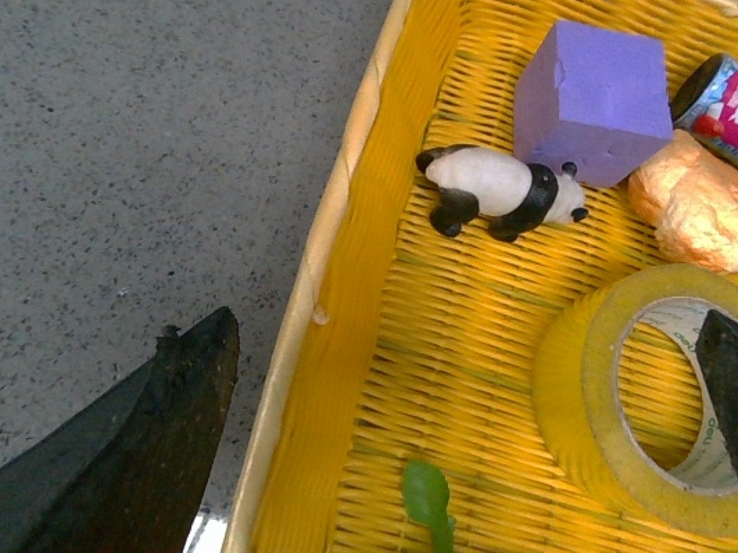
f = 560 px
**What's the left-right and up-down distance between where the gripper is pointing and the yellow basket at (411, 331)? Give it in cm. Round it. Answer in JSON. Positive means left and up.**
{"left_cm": 1, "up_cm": -11}

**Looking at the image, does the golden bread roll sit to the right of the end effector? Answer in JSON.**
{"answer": true}

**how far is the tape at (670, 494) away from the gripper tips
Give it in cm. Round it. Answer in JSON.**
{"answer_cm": 17}

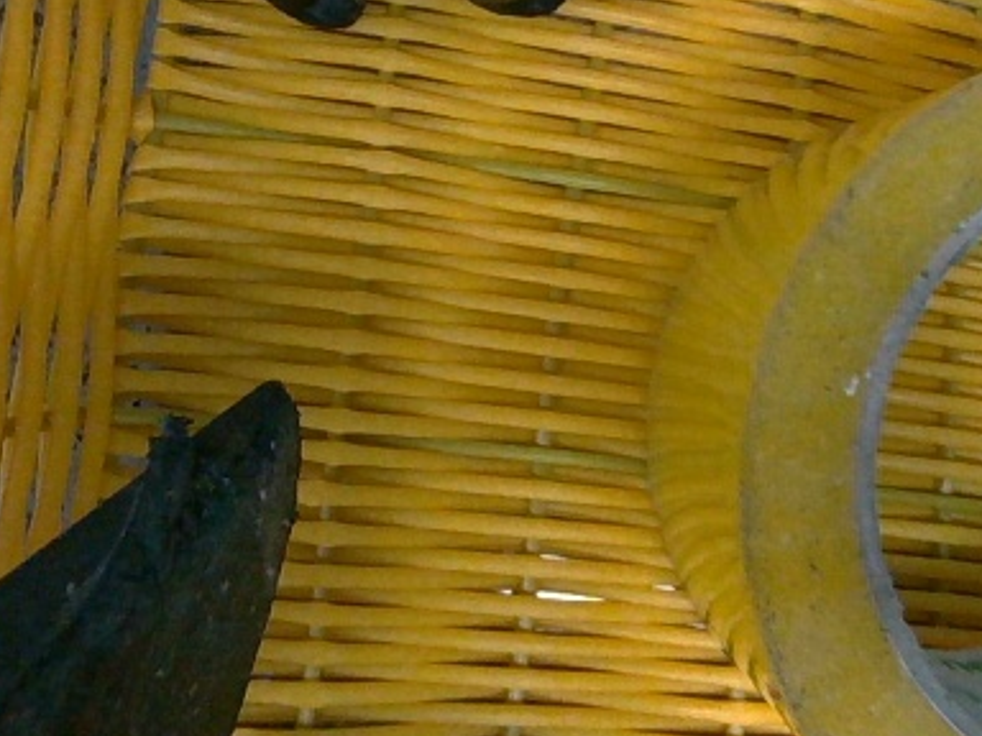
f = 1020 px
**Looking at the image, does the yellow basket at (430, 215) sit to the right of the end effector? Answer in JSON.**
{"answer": false}

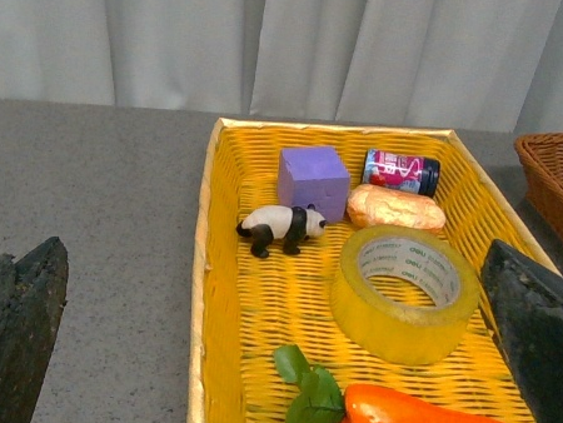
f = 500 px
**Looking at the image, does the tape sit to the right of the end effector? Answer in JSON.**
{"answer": true}

